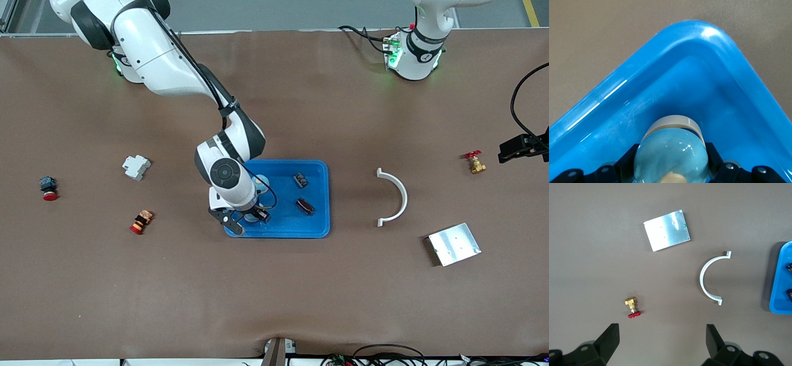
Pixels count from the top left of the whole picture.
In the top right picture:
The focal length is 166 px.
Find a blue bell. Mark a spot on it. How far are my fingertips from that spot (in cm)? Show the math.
Where the fingertips would meet: pixel (672, 148), depth ≈ 16.4 cm
Blue bell: pixel (672, 154), depth ≈ 11.2 cm
Ahead = object depth − fingertip depth = 11.2 − 16.4 = -5.2 cm
Right of the fingertips ≈ 0.3 cm
Down from the fingertips ≈ -1.5 cm
Distance = √(ahead² + right² + down²) = √((-5.2)² + 0.3² + (-1.5)²) = 5.4 cm
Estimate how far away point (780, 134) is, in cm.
12.4
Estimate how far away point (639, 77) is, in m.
0.12
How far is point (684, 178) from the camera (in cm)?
10.7
